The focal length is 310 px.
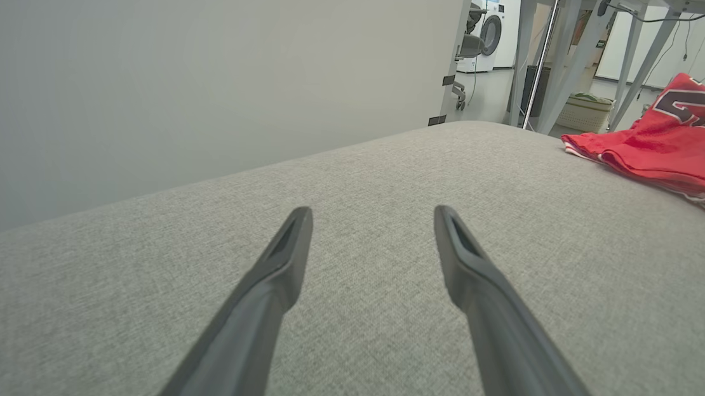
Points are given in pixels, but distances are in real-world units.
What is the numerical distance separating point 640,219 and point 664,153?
14.1 centimetres

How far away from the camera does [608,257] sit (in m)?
0.191

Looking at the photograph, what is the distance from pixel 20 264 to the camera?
152 mm

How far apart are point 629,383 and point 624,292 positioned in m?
0.064

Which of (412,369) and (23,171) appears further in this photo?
(23,171)

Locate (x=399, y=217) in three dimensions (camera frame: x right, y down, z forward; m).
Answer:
(0.032, 0.014, 0.213)

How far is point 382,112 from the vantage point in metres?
0.649

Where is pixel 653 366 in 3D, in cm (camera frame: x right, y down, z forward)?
(13.0, 7.3, 12.4)

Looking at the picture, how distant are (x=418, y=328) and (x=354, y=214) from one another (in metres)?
0.096

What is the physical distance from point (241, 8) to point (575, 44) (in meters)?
0.986

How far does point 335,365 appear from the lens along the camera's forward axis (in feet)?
0.378

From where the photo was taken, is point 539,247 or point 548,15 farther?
point 548,15

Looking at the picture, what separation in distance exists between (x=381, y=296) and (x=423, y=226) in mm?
72

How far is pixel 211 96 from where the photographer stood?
43.5 centimetres

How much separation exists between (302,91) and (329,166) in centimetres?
27.2

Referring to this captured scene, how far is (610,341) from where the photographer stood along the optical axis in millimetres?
134

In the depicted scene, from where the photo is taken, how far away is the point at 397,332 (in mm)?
130

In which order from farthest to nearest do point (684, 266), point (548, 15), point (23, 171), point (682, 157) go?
point (548, 15) > point (23, 171) > point (682, 157) > point (684, 266)

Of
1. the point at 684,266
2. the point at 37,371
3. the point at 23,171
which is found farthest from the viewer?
the point at 23,171

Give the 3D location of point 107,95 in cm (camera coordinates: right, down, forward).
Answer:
(-29.1, -12.2, 36.5)

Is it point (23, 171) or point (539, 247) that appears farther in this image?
point (23, 171)

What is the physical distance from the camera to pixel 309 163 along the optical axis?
29.9cm

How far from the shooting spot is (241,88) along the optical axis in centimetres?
45.5
